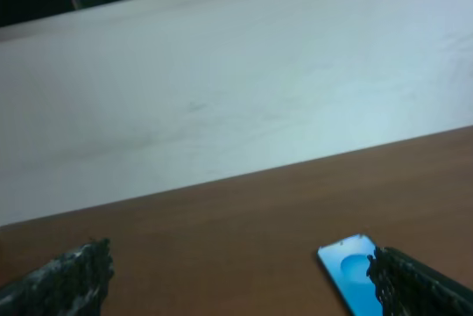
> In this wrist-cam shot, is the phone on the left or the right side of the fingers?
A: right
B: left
A
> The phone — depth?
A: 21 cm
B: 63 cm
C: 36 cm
C
